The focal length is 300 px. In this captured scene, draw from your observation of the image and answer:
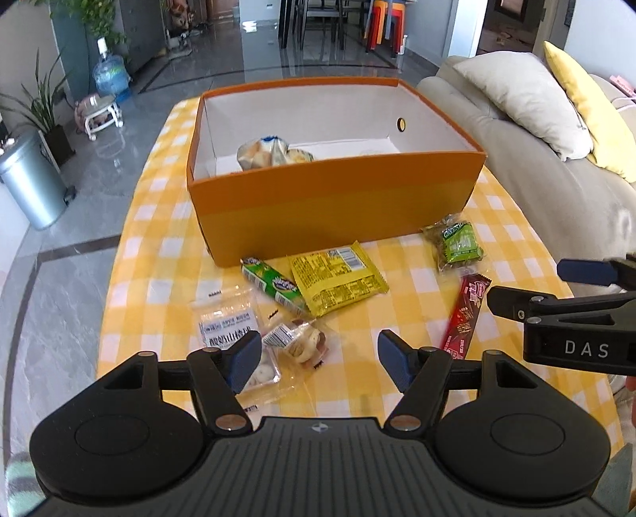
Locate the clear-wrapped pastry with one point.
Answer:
(302, 342)

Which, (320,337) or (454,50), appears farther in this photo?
(454,50)

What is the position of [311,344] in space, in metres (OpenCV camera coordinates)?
(-0.007, 0.062, 0.230)

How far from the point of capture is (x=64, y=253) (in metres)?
0.799

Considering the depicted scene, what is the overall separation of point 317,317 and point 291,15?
344.6 cm

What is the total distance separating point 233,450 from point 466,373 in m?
0.075

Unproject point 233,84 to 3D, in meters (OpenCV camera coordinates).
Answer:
(-0.572, -1.206, 1.652)

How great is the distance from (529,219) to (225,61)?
8.631 ft

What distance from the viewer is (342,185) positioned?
25.0 cm

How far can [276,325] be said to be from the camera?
25.2 cm

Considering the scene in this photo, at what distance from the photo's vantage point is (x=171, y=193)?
37.0 centimetres

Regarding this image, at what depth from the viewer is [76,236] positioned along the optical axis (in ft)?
2.779

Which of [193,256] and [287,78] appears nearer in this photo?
[193,256]

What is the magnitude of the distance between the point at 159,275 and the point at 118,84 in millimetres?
2261

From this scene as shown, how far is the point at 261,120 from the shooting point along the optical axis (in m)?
0.383

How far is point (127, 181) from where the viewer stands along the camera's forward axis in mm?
1028

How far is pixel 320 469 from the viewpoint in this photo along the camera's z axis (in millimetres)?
47

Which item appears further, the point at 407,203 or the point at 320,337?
the point at 407,203
